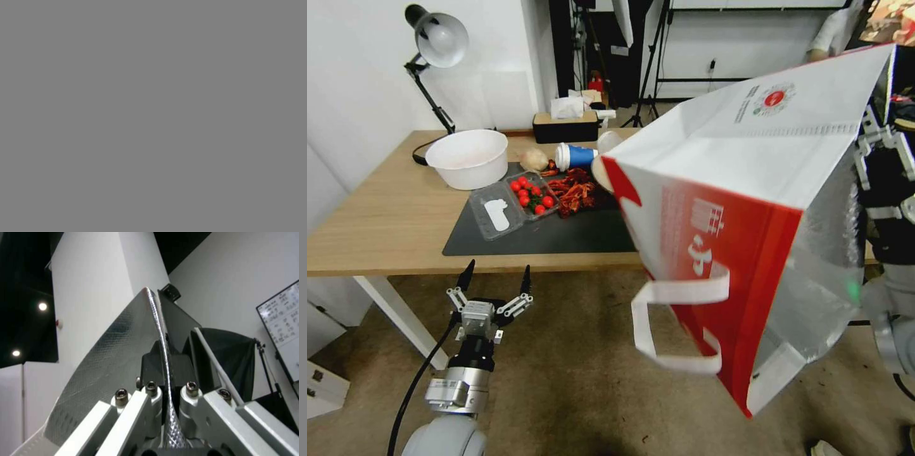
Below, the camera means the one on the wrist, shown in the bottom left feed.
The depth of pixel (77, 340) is 168.1 cm.
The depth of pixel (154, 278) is 173.4 cm.
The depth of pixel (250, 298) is 230.9 cm.
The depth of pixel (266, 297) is 218.8 cm.
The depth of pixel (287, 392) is 207.2 cm.
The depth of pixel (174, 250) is 299.2 cm.
